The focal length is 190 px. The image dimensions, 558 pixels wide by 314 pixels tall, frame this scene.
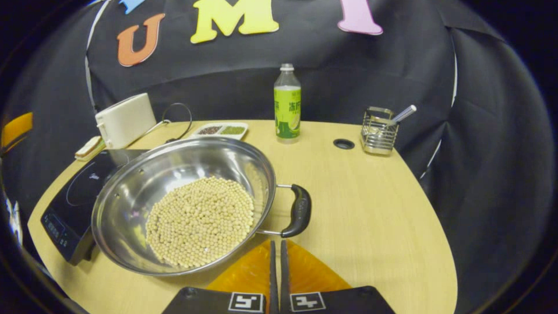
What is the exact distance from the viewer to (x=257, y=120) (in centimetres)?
62.1

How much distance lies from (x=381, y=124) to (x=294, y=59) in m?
0.42

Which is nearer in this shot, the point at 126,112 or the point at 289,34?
the point at 126,112

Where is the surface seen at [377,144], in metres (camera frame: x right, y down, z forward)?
(0.231, -0.038, 0.398)

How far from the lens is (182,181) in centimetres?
29.9

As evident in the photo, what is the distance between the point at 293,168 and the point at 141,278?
1.122ft

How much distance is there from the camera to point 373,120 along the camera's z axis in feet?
1.22

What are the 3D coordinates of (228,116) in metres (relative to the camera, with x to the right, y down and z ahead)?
(-0.209, -0.194, 0.738)

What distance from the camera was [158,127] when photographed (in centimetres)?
62.3

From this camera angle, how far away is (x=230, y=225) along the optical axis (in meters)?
0.22

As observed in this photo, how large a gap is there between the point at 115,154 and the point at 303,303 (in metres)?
0.51

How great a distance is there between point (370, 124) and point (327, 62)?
1.198 ft

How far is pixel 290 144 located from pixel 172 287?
1.367ft

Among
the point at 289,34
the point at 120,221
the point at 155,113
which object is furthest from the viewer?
the point at 155,113

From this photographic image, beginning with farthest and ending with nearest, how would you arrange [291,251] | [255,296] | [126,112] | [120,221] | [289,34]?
[289,34]
[126,112]
[120,221]
[291,251]
[255,296]

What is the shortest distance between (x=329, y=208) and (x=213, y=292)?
0.23 metres

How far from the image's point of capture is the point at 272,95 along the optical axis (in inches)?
26.71

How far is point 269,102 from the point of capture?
695 millimetres

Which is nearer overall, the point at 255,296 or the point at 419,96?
the point at 255,296

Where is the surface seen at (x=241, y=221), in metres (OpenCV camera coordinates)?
(-0.049, 0.094, 0.226)

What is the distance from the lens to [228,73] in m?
0.64

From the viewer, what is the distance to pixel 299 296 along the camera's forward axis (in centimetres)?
6.0

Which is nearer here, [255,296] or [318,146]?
[255,296]
